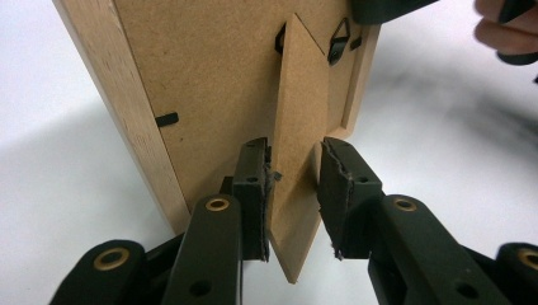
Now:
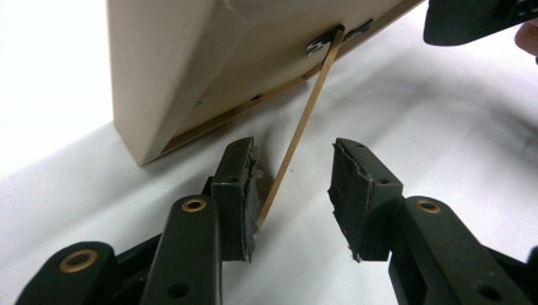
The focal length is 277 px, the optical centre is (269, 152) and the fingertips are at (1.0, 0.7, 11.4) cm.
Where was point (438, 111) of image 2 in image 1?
[423, 101]
